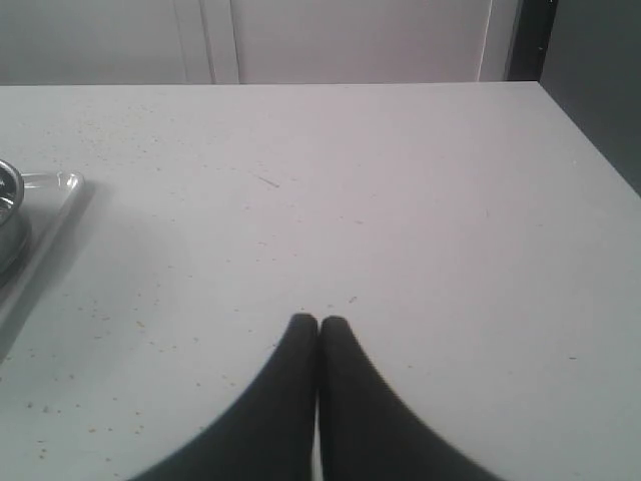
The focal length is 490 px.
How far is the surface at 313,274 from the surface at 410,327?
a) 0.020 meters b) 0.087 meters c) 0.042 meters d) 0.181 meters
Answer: b
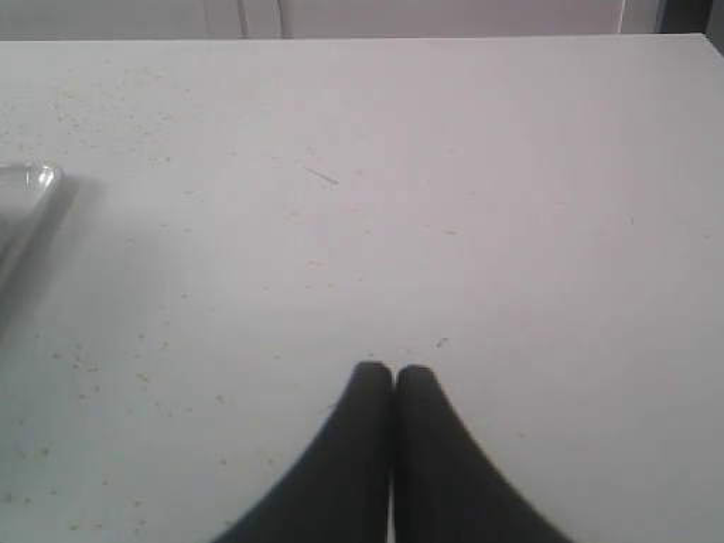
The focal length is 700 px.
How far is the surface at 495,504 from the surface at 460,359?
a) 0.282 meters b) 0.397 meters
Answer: a
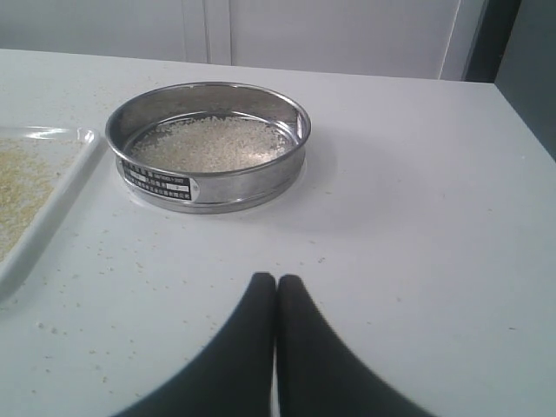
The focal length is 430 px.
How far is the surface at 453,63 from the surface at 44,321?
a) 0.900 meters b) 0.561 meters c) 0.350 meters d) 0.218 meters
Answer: a
